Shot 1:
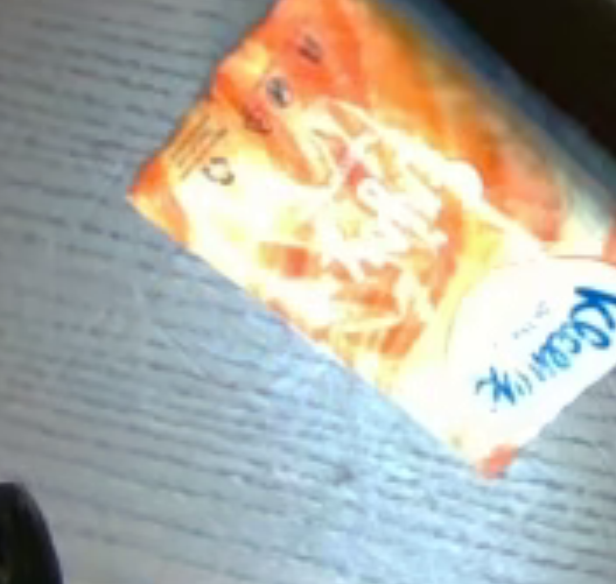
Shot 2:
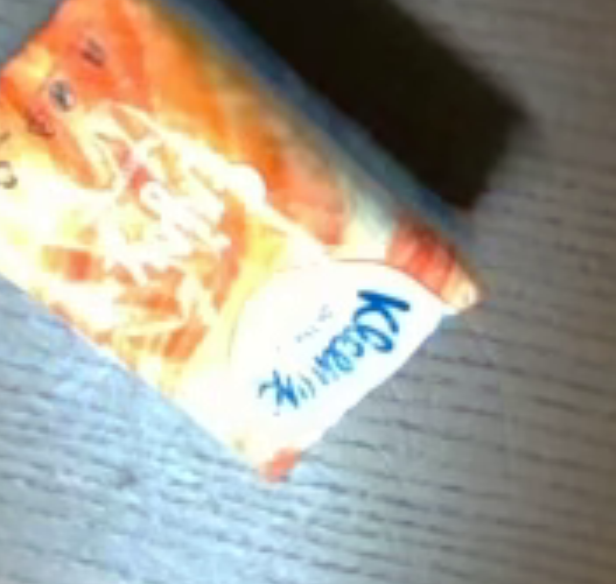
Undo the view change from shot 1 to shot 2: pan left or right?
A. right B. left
B
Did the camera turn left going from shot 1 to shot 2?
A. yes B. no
B
